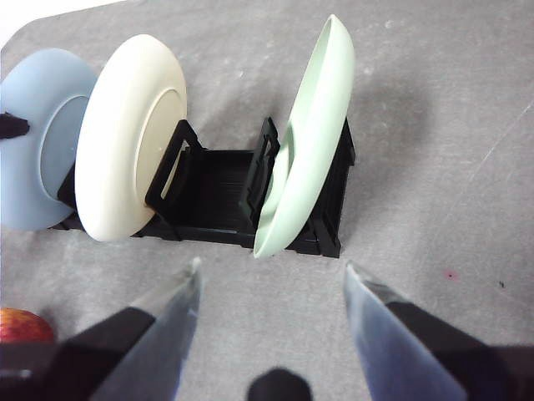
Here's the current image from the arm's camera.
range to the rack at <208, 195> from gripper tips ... 31.2 centimeters
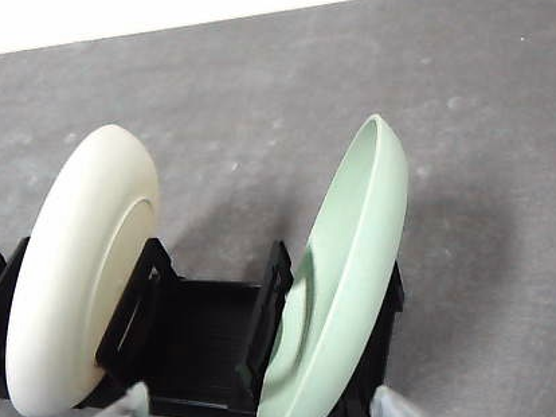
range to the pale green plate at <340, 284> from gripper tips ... 12.8 centimeters
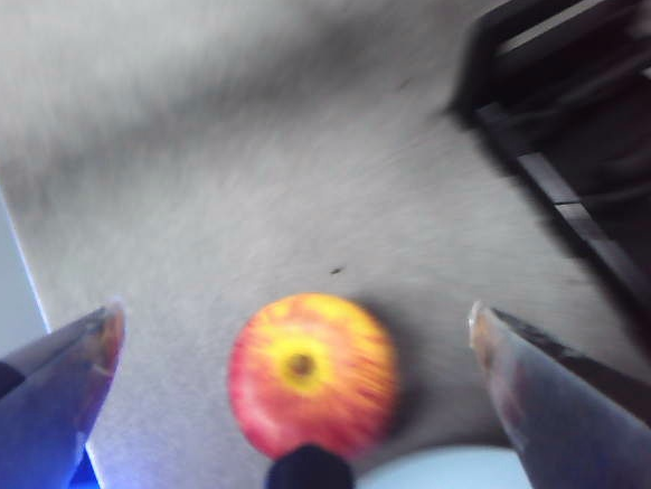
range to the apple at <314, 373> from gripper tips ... 9.4 centimeters
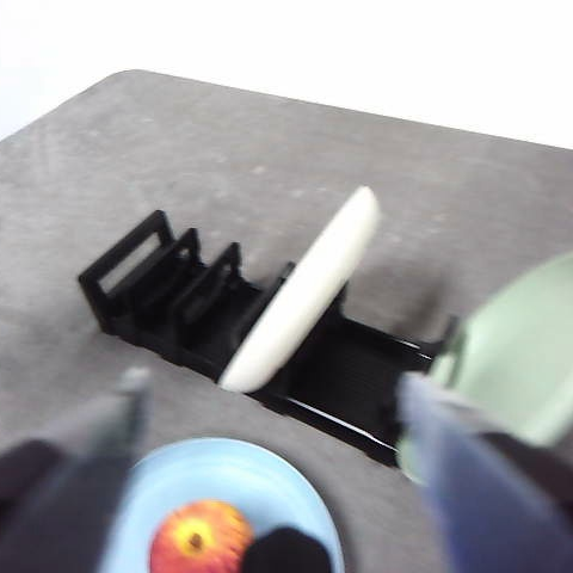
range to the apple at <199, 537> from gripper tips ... 25.0 centimeters
